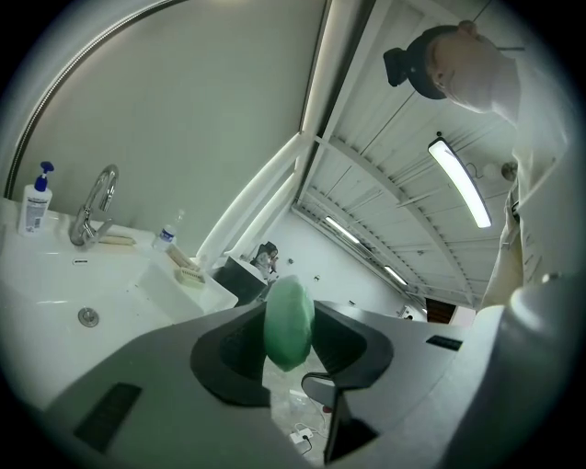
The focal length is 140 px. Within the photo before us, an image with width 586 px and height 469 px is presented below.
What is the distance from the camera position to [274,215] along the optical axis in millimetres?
3234

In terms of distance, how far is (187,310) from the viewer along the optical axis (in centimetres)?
39.4

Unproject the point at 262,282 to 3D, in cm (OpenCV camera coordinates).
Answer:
(-39.7, 63.6, 174.6)

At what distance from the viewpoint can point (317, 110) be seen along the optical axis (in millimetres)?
1249

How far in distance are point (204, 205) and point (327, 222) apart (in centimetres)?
351.5

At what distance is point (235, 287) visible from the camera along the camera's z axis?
1.75 m

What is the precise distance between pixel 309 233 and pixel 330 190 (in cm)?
170.9

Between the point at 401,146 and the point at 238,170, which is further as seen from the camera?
the point at 401,146

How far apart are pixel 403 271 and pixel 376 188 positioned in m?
2.82

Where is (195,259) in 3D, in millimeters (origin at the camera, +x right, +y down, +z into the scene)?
(-1028, 269, 1279)

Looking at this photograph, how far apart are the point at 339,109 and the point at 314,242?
11.774ft

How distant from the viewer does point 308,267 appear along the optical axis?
426.7 cm

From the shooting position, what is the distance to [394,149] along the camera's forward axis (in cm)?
136.7

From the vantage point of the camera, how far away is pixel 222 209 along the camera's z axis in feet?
4.28

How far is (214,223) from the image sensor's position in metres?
1.33

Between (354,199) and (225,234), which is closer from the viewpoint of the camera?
(225,234)

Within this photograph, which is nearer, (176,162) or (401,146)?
(176,162)
